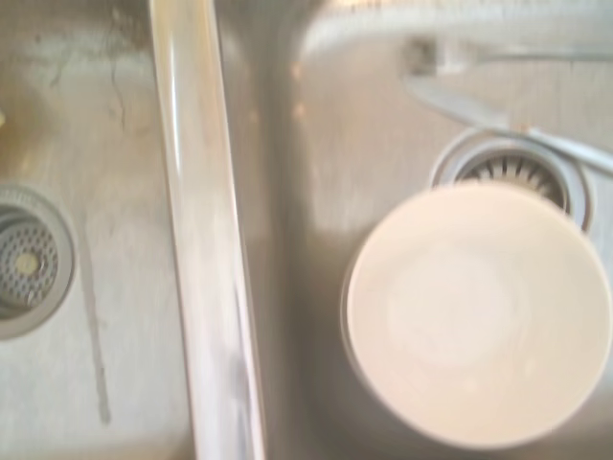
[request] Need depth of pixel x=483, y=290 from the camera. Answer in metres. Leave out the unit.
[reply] 0.38
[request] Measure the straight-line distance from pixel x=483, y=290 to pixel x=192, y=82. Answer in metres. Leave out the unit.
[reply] 0.23
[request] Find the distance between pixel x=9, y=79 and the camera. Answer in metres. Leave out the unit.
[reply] 0.47
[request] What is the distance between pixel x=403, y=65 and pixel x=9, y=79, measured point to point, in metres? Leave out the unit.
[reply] 0.32
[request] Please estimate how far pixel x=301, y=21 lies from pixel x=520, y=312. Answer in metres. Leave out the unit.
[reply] 0.28
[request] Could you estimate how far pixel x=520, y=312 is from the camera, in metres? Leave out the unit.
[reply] 0.38
